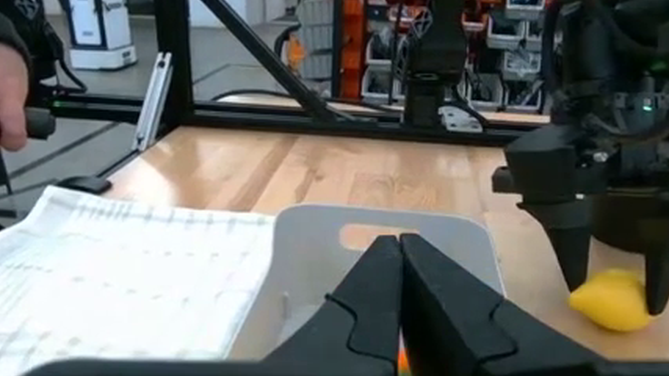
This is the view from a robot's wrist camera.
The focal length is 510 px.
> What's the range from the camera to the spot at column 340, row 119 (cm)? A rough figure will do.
71 centimetres, roughly.
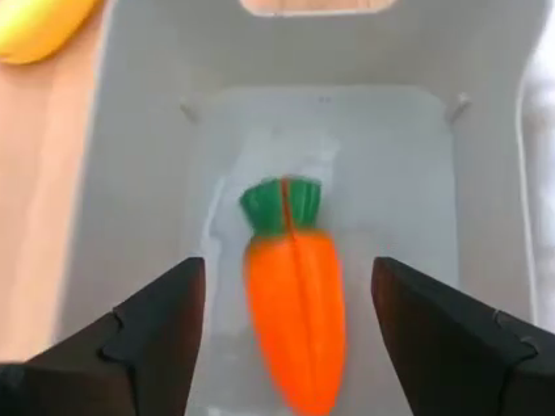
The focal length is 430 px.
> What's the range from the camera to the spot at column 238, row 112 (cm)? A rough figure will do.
20 centimetres, roughly.
